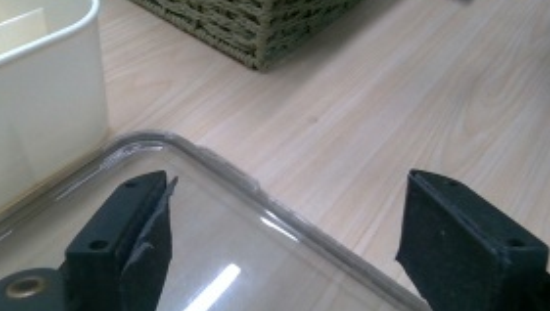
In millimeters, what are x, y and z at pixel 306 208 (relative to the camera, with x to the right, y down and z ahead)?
(15, 27, 218)

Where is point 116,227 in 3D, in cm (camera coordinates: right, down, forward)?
(-2.9, 1.3, 7.5)

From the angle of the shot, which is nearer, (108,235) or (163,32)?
(108,235)

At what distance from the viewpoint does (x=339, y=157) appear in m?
0.25

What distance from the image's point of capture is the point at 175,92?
0.26 m

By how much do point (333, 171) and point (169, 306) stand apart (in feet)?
0.38

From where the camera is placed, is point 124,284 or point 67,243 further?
point 67,243

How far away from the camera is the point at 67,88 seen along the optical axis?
0.18 m

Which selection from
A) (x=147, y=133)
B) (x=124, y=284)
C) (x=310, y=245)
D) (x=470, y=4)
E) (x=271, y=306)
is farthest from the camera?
(x=470, y=4)

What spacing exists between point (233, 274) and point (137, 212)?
11.3 cm

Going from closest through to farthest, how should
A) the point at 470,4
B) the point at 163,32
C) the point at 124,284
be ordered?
the point at 124,284 < the point at 163,32 < the point at 470,4

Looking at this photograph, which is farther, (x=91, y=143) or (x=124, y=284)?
(x=91, y=143)

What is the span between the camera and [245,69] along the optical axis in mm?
288

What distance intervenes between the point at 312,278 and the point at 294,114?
0.359 feet

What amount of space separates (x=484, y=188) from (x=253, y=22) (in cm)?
16.7

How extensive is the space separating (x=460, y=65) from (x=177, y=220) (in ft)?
0.80

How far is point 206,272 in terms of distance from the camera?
0.18 meters

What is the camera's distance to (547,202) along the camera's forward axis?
0.24m

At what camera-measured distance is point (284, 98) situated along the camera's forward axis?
0.896 feet

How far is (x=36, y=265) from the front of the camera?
175 millimetres

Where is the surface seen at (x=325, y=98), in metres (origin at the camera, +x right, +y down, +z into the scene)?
(0.032, -0.036, 0.279)

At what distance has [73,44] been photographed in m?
0.17

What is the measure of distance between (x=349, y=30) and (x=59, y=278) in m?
0.31
